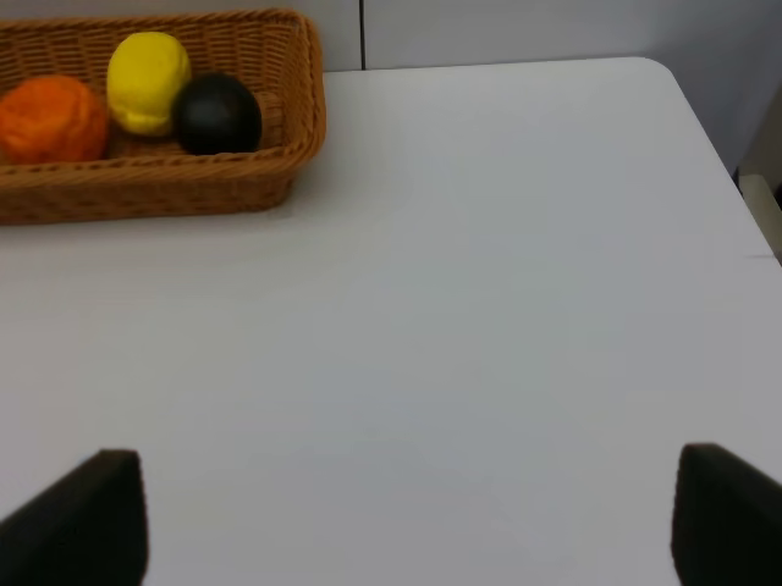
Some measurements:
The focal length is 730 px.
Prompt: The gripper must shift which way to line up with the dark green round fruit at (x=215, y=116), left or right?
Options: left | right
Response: left

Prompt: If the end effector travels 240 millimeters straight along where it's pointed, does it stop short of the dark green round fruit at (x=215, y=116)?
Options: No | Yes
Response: Yes

